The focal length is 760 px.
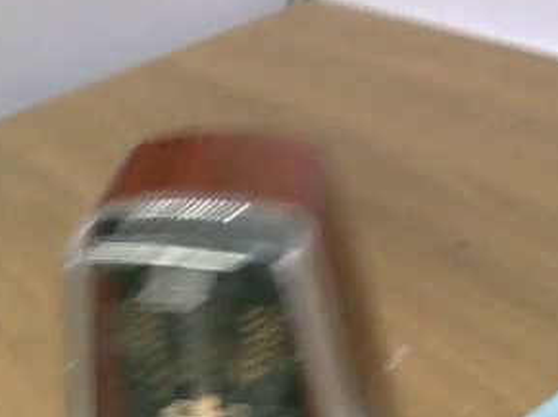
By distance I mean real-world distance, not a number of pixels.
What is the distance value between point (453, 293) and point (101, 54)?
1.559 ft

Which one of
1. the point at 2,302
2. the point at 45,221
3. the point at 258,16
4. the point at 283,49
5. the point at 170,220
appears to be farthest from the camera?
the point at 258,16

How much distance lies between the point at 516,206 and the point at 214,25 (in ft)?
1.532

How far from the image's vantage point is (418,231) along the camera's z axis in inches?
17.88

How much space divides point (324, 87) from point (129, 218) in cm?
54.4

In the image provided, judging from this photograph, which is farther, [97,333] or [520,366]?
[520,366]

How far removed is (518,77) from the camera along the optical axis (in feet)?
2.067

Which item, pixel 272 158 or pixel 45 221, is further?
pixel 45 221

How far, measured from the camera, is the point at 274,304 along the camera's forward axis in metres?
0.114

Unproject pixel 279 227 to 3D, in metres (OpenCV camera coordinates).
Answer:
(0.000, 0.003, 0.114)

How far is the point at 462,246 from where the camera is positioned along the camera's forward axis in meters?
0.438

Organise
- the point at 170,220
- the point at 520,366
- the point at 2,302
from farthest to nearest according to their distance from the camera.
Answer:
the point at 2,302 > the point at 520,366 > the point at 170,220

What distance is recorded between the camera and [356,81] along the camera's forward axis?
2.131ft

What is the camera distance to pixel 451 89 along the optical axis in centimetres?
62.3

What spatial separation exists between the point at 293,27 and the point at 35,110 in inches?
10.83

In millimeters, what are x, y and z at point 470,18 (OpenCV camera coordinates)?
(185, -184, 743)

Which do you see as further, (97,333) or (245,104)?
(245,104)

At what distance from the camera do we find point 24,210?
510 millimetres

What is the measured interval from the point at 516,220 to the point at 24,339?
29.2cm

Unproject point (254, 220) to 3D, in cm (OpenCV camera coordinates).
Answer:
(-0.4, 0.2, 11.4)

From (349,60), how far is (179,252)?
60.3 cm

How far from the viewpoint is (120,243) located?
0.113 m

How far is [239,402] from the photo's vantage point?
122 mm
